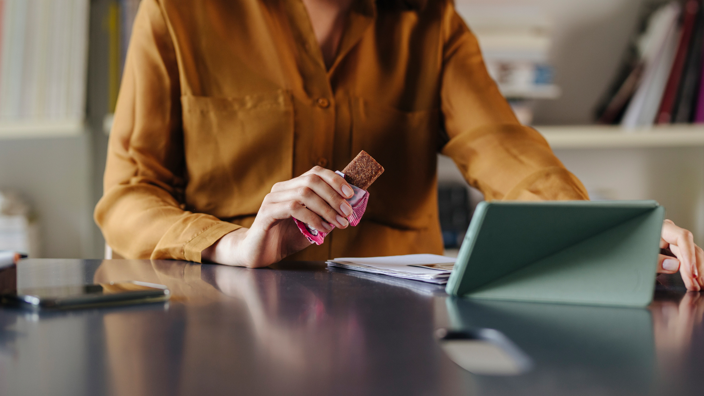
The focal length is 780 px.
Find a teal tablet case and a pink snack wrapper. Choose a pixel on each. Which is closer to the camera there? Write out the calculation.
Teal tablet case: at (562, 252), depth ~ 86.2 cm
Pink snack wrapper: at (352, 218), depth ~ 101.2 cm
Depths: 86.2 < 101.2
Answer: teal tablet case
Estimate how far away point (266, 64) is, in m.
1.394
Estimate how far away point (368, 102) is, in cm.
144.9
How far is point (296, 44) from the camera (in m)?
1.423
